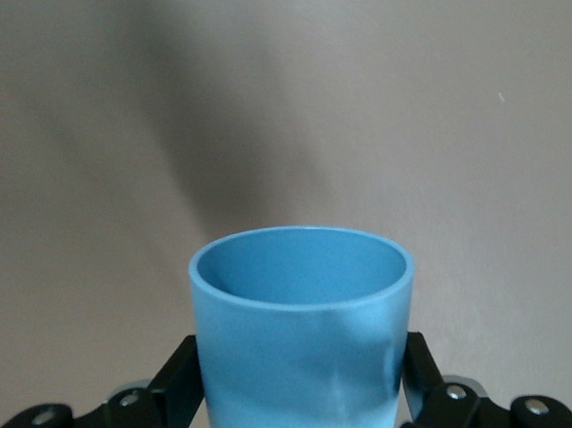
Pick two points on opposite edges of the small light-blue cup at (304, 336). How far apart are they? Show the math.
Physical size ≈ 7.0 cm
Opposite edges: (196, 336), (405, 336)
Size in pixels = 405 - 196 = 209 px
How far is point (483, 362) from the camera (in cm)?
33.5
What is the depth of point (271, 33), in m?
0.307
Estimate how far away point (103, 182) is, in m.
0.317
